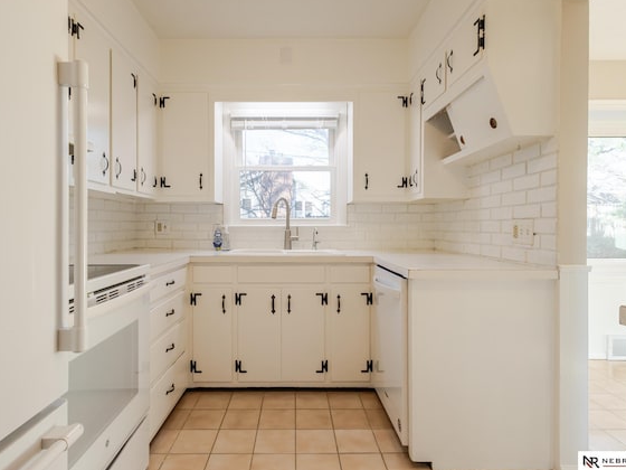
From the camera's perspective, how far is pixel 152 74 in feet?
9.07

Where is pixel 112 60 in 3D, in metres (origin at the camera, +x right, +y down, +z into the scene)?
(-1.14, -0.99, 2.18)

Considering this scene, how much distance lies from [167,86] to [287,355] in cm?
215

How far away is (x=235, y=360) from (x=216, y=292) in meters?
0.47

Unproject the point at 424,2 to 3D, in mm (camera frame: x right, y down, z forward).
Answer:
(710, -1484, 2518)

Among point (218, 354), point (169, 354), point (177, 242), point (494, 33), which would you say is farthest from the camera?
point (177, 242)

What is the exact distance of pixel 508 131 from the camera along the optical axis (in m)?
1.80

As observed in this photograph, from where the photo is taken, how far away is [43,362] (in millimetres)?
707

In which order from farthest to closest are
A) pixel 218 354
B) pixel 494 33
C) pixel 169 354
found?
pixel 218 354 > pixel 169 354 > pixel 494 33

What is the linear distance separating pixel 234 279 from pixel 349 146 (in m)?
1.39

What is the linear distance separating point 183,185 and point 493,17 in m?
2.22

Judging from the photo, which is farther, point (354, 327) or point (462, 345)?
point (354, 327)

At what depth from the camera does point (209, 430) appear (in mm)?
2148

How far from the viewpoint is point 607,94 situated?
332 centimetres

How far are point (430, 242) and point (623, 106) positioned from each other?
6.55 ft

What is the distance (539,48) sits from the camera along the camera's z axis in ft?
5.87

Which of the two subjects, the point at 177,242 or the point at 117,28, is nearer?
the point at 117,28

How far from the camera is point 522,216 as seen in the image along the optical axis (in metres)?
2.03

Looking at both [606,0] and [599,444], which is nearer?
[599,444]

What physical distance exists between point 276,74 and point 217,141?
0.68 m

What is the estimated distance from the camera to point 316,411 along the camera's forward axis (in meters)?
2.39

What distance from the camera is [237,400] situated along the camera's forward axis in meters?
2.53

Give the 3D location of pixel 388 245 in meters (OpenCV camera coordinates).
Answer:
(0.63, 0.09, 3.28)
